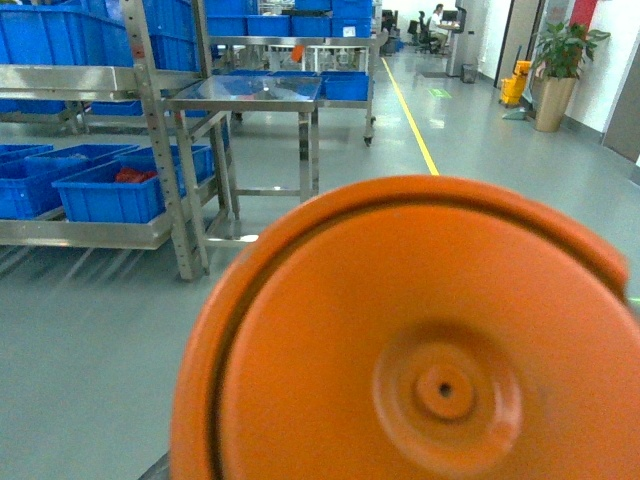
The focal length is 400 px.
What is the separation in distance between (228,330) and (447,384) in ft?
0.145

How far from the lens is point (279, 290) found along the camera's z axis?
0.269 ft

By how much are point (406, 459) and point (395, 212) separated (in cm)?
4.8

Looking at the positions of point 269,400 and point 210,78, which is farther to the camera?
point 210,78

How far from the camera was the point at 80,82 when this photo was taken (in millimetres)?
1247

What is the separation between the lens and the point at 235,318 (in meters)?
0.081

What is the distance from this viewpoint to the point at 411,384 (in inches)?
3.05

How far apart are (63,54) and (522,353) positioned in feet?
5.078

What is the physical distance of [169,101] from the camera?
1455 mm

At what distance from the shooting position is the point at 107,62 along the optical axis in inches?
52.68

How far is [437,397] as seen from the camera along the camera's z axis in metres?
0.076

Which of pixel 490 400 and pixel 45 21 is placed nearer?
pixel 490 400

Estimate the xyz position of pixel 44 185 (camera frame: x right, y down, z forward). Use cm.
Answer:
(-114.8, -25.8, 161.8)

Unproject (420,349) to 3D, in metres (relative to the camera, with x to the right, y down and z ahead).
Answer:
(0.019, 0.020, 0.081)

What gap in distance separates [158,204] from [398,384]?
1710mm

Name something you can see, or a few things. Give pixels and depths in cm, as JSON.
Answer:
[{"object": "orange cap", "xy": [420, 351], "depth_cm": 8.0}]

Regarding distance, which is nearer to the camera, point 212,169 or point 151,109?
point 151,109

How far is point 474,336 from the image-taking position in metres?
0.080
